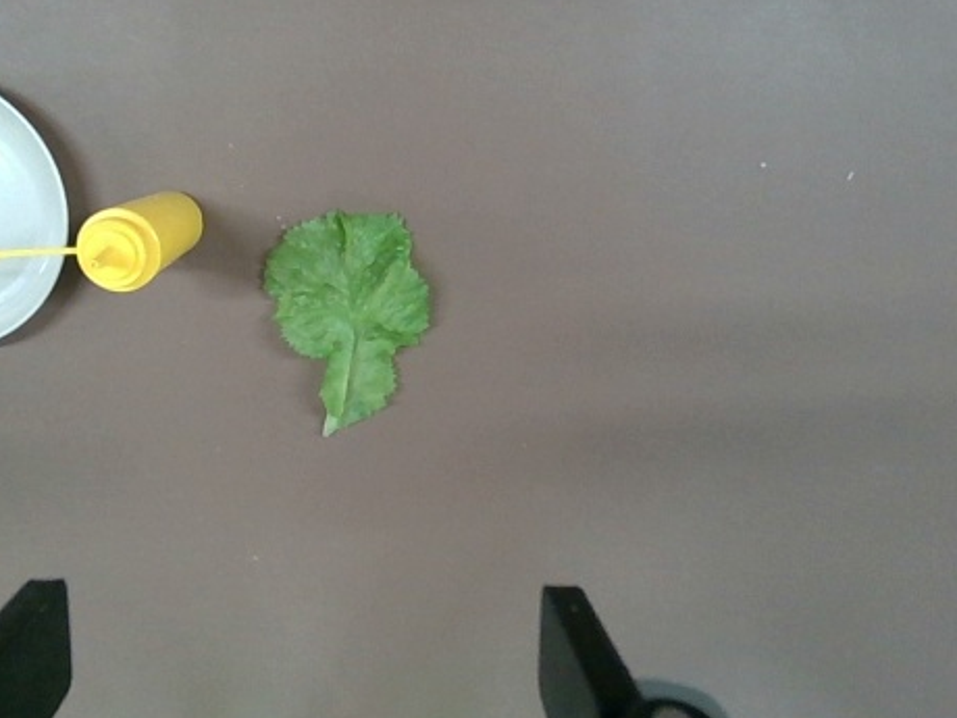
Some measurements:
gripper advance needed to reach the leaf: 42.5 cm.
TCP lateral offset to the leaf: Right 0.3 cm.
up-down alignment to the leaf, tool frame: Up 2.5 cm.
